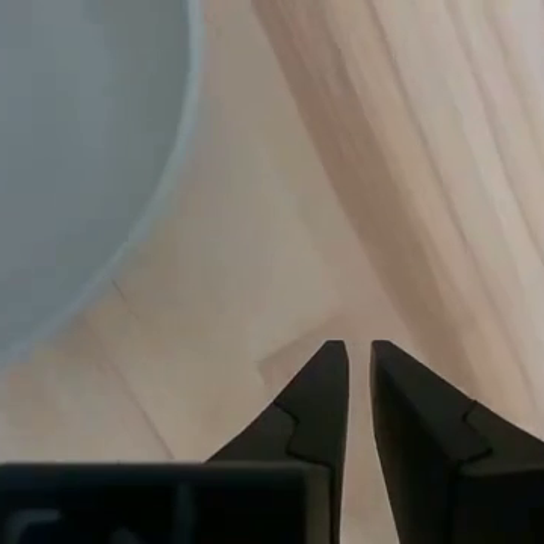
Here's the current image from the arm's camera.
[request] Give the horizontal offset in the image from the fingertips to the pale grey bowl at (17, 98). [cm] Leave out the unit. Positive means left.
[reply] 11.3
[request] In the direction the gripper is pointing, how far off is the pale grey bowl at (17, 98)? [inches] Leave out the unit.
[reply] 3.1
